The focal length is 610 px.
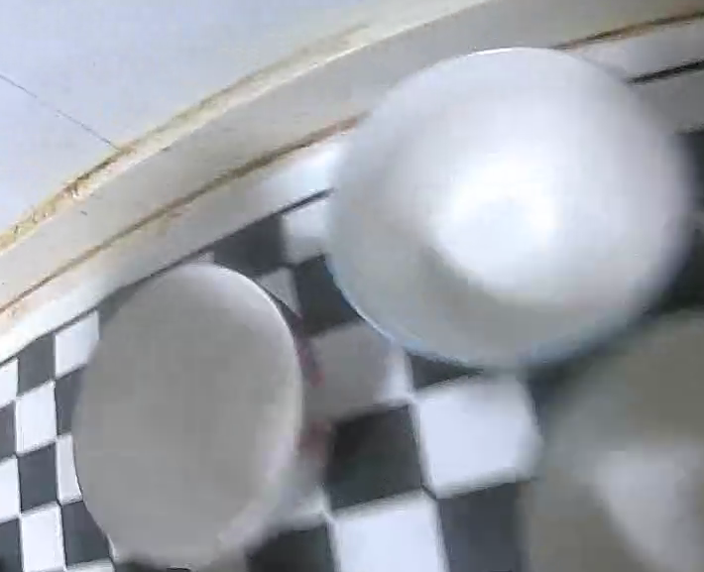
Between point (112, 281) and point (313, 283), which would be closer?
point (313, 283)

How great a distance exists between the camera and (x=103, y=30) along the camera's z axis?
0.722 feet

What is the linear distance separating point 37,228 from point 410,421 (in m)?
0.24

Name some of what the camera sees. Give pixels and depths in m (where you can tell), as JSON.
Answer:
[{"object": "patterned bowl", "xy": [511, 200], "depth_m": 0.251}, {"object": "plain bowl", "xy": [188, 413]}]

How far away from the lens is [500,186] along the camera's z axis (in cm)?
25.5

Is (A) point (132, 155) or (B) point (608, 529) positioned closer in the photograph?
(B) point (608, 529)

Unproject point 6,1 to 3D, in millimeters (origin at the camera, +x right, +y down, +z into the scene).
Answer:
(-128, -118, 191)

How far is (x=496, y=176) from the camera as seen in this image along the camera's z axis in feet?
0.84

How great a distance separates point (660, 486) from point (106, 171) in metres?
0.29

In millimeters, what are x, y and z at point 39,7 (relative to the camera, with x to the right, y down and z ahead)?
(-117, -116, 200)

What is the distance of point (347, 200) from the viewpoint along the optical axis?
24.6 cm

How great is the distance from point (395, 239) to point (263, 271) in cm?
7.6

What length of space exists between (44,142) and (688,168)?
28.7 cm

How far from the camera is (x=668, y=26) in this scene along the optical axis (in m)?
0.24

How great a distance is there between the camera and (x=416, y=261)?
0.25 metres

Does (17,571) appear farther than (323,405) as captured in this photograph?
Yes

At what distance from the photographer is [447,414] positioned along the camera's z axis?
0.758ft

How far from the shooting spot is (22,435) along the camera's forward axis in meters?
0.34
